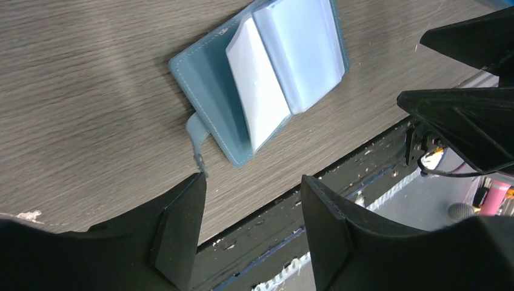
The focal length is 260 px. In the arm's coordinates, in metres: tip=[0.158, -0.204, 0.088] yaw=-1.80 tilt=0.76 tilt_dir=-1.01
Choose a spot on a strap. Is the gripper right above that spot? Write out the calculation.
Strap: at (197, 130)
Where the gripper would land: (203, 144)
Offset right in the image ≈ -0.005 m
Offset up in the image ≈ 0.012 m
Image right, in the arm's axes = (cos(yaw), sin(yaw)) = (cos(-1.80), sin(-1.80)) = (-0.227, -0.974)
Image up, in the arm's axes = (-sin(yaw), cos(yaw)) = (0.974, -0.227)
Move = offset right × image right + offset up × image up = -0.005 × (-0.227, -0.974) + 0.012 × (0.974, -0.227) = (0.013, 0.002) m
Target = tip + move = (0.158, -0.204) + (0.013, 0.002) = (0.171, -0.202) m
Distance to move = √(0.013² + 0.002²) = 0.013 m
Lined up (within 0.02 m)? 0.013 < 0.02, so yes
